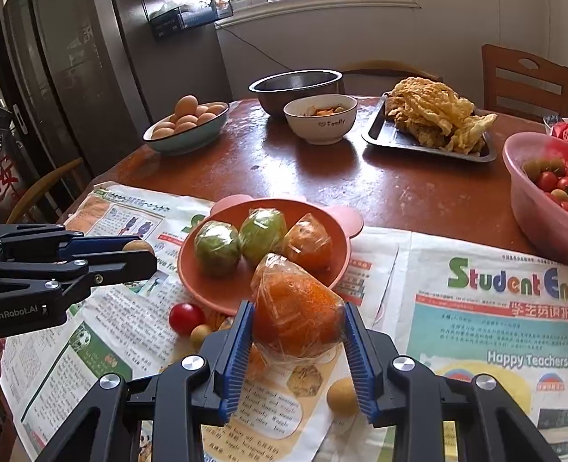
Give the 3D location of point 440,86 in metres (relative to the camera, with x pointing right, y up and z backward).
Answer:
(0.233, 0.222, -0.343)

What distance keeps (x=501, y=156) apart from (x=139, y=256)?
466mm

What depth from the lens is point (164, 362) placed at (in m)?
0.198

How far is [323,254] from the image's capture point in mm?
218

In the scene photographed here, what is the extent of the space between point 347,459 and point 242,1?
1453mm

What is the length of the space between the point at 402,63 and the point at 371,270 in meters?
1.080

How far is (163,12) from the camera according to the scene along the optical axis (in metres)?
0.677

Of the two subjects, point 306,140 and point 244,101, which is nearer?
point 306,140

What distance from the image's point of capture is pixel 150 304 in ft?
0.799

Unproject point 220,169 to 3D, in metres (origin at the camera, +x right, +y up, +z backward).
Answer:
(-0.096, 0.093, -0.417)

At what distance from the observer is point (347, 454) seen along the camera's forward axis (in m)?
0.129

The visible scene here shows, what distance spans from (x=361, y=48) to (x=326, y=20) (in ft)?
0.617

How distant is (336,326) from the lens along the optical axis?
0.334 feet

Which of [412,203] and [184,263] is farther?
[412,203]

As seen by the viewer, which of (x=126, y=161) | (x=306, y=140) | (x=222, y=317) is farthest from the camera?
(x=126, y=161)

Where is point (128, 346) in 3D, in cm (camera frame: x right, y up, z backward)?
(-14.1, -10.2, -21.2)

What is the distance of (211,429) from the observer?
0.154 metres

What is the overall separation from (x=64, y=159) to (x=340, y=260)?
149.1 centimetres

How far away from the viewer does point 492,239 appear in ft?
0.740

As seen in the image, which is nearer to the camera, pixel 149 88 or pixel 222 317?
pixel 222 317

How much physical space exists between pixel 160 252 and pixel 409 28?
1.178 metres

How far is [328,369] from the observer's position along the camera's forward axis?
0.176 metres

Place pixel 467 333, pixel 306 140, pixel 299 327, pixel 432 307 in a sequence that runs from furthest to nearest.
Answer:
1. pixel 306 140
2. pixel 432 307
3. pixel 467 333
4. pixel 299 327
